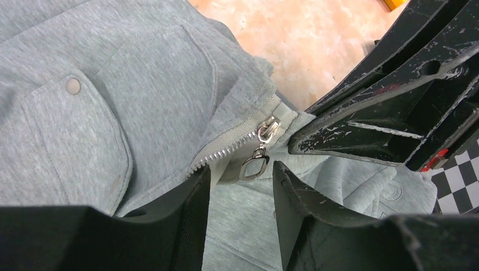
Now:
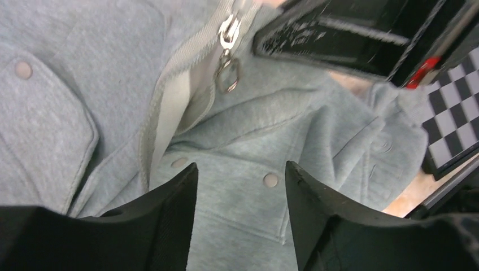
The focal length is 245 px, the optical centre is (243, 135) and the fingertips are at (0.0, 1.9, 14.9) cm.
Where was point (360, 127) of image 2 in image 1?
[372, 173]
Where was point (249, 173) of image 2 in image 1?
[261, 205]
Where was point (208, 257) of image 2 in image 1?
out of view
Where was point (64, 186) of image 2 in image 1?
[95, 203]
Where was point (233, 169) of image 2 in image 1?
[245, 199]
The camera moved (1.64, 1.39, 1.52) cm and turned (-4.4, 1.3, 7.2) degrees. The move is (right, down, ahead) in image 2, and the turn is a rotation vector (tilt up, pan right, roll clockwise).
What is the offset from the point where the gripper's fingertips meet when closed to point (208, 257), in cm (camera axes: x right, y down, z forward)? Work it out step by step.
Same point in image 1: out of view, so can't triangulate
Depth by eye ≈ 23.5 cm
Right of the camera = (x - centre x) * depth / focal length = (208 - 243) * 23.5 / 245 = -3.4 cm
Down from the camera = (y - centre y) * depth / focal length = (257 - 135) * 23.5 / 245 = 11.7 cm
From the fingertips = (right, down, depth) - fingertips = (-3.4, 11.7, 23.5) - (0.0, 1.9, 14.9) = (-3.4, 9.8, 8.6) cm
Would closing now pinch that exact spot? no
